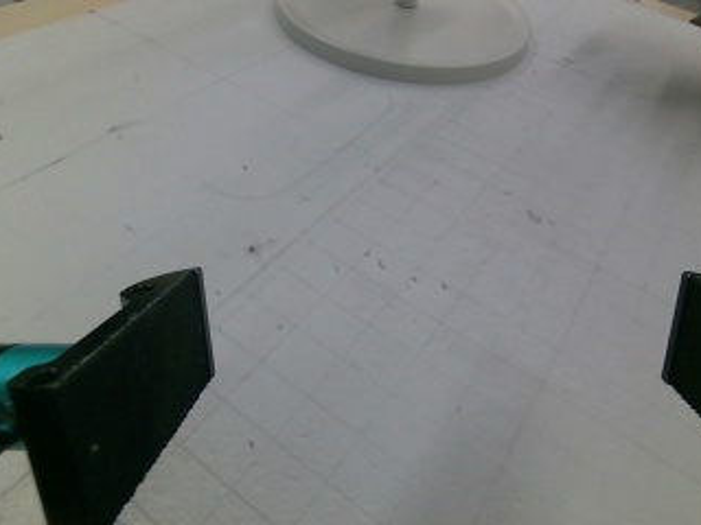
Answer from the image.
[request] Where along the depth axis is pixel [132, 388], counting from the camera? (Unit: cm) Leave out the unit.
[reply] 7.2
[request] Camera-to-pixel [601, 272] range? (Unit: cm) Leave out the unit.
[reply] 22.6
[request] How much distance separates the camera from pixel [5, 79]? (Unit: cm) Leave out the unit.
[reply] 29.1
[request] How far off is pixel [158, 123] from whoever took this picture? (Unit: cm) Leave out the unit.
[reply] 27.6
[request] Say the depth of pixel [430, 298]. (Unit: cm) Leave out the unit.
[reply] 20.9
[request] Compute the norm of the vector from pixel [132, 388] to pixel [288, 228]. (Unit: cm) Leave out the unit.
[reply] 16.2
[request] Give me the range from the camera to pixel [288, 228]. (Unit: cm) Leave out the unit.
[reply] 23.1
